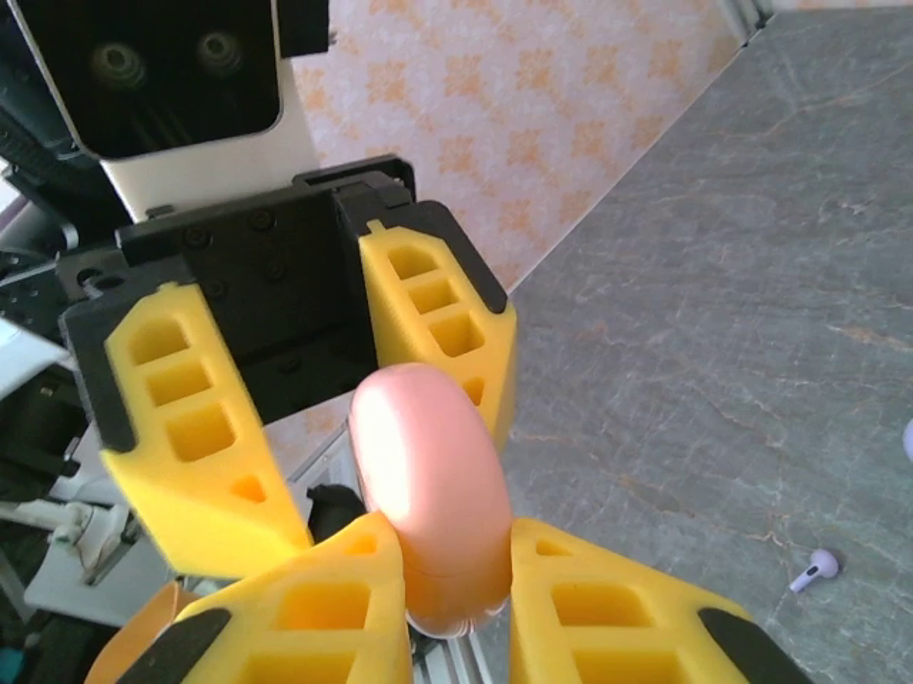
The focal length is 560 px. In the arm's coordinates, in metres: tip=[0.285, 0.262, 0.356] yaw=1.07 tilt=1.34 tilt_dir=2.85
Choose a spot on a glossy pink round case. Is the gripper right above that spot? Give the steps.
Glossy pink round case: at (428, 470)
Spot straight below the gripper: (464, 546)
Offset right in the picture ≈ 0.007 m (measured parallel to the ground, though from here the point appears left of the landing spot)
Offset up in the picture ≈ 0.004 m
Picture right, in the arm's axes = (cos(yaw), sin(yaw)) = (cos(1.07), sin(1.07)) = (0.480, 0.877)
Picture up, in the arm's axes = (-sin(yaw), cos(yaw)) = (-0.877, 0.480)
Move = offset right · picture right + offset up · picture up = 0.007 · (0.480, 0.877) + 0.004 · (-0.877, 0.480) = (0.000, 0.008) m
Target = tip + move = (0.285, 0.262) + (0.000, 0.008) = (0.285, 0.270) m
Length of the move = √(0.000² + 0.008²) = 0.008 m
Lined up (within 0.02 m)? 0.008 < 0.02, so yes
